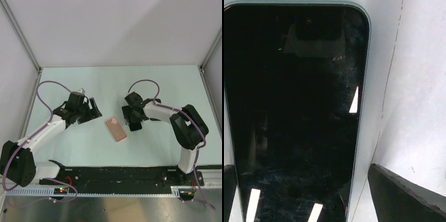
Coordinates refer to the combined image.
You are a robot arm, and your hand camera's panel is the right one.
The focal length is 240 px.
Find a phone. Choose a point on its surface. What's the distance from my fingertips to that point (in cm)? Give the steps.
Where the fingertips would meet: at (301, 170), depth ~ 14.9 cm
Phone: at (293, 117), depth ~ 13.2 cm
Forward = object depth - fingertip depth = 13.2 - 14.9 = -1.7 cm
Right of the fingertips ~ -0.4 cm
Down from the fingertips ~ -3.1 cm
Straight-line distance = sqrt(forward**2 + right**2 + down**2) = sqrt((-1.7)**2 + (-0.4)**2 + (-3.1)**2) = 3.6 cm
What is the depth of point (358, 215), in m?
0.170
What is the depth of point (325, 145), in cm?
13.8
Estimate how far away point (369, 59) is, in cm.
12.4
